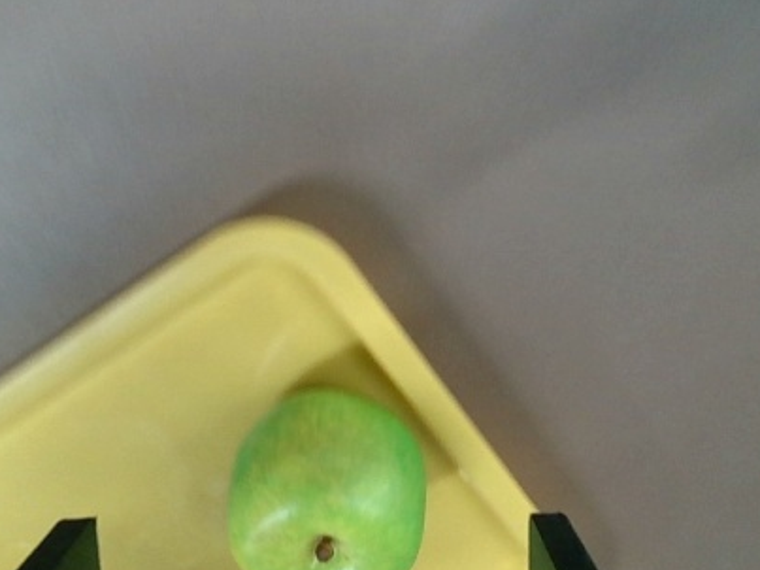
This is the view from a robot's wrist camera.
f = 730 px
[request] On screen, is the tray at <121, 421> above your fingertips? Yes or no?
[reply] Yes
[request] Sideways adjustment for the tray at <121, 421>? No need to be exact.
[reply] Left: 9 cm
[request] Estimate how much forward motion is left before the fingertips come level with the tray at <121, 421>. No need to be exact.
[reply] 15 cm
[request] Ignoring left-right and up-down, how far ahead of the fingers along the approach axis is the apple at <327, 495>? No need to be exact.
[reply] 9 cm
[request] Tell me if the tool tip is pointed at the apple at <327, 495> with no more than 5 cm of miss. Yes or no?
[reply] Yes
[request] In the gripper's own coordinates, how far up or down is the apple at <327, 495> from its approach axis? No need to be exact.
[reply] Down: 3 cm
